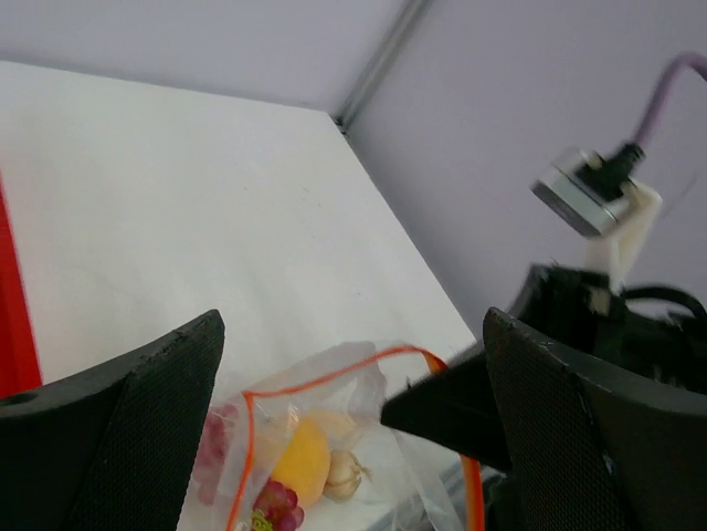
Input: What's the distance to the surface at (29,451) from the camera position?
Output: Estimated at 6.3 centimeters.
Input: Find the real distance, not the image one, between the surface at (435,347) and the surface at (29,451).
Output: approx 64.1 centimeters
Input: For this photo, is the surface at (155,399) or the surface at (169,68) closer to the camera?
Output: The surface at (155,399) is nearer the lens.
